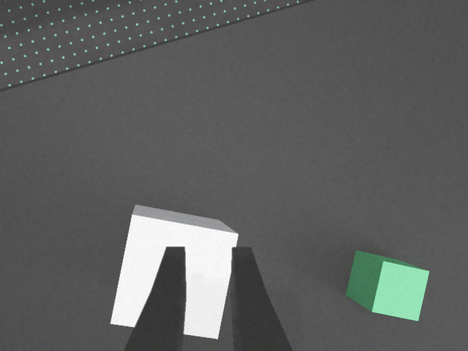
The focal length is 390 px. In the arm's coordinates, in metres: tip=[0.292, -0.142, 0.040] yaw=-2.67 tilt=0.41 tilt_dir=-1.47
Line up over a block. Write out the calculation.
Block: at (200, 266)
Where the gripper would land: (185, 231)
Offset right in the image ≈ 0.007 m
Offset up in the image ≈ -0.015 m
Image right, in the arm's axes = (cos(yaw), sin(yaw)) = (cos(-2.67), sin(-2.67)) = (-0.891, -0.454)
Image up, in the arm's axes = (-sin(yaw), cos(yaw)) = (0.454, -0.891)
Move = offset right × image right + offset up × image up = 0.007 × (-0.891, -0.454) + (-0.015) × (0.454, -0.891) = (-0.013, 0.010) m
Target = tip + move = (0.292, -0.142) + (-0.013, 0.010) = (0.279, -0.132) m
Distance to move = √((-0.013)² + 0.010²) = 0.016 m
Lined up before the move (within 0.02 m)? 0.016 < 0.02, so yes
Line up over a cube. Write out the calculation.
Cube: at (387, 285)
Where the gripper would land: (185, 231)
Offset right in the image ≈ 0.106 m
Offset up in the image ≈ -0.033 m
Image right, in the arm's axes = (cos(yaw), sin(yaw)) = (cos(-2.67), sin(-2.67)) = (-0.891, -0.454)
Image up, in the arm's axes = (-sin(yaw), cos(yaw)) = (0.454, -0.891)
Move = offset right × image right + offset up × image up = 0.106 × (-0.891, -0.454) + (-0.033) × (0.454, -0.891) = (-0.109, -0.019) m
Target = tip + move = (0.292, -0.142) + (-0.109, -0.019) = (0.183, -0.161) m
Distance to move = √((-0.109)² + (-0.019)²) = 0.111 m
Lined up before the move (within 0.02 m)? 0.111 ≥ 0.02, so no
